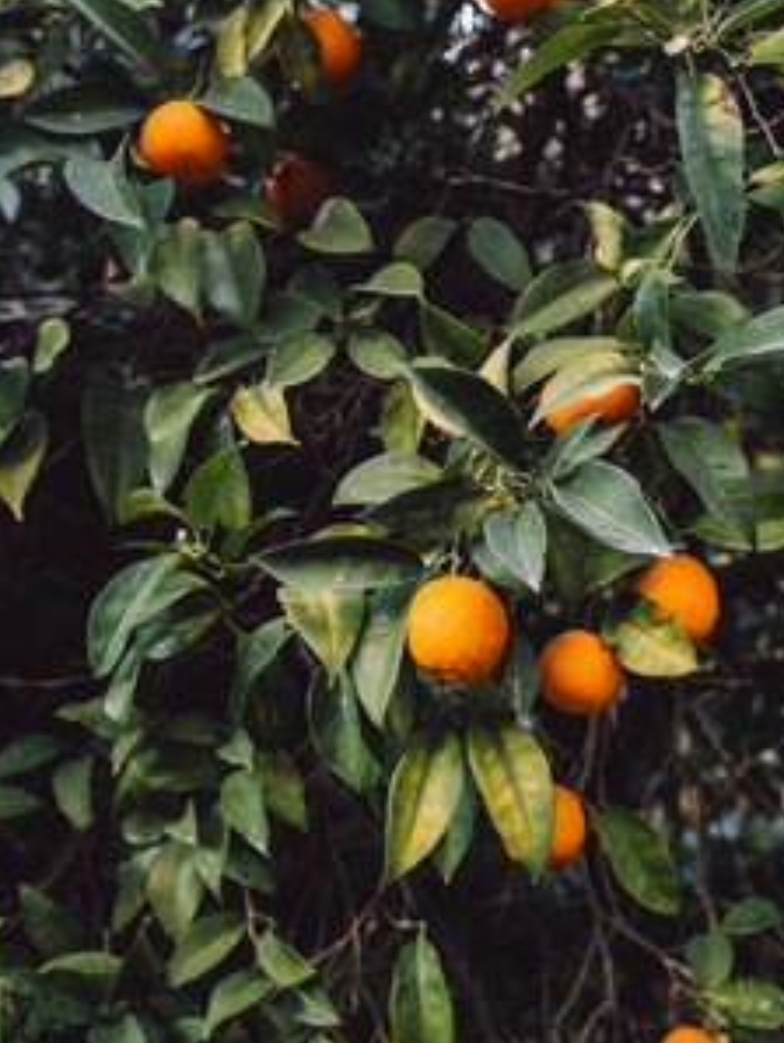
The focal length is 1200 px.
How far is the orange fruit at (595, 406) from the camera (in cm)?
91.6
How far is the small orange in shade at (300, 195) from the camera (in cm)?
124.2
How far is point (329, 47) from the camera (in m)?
1.144
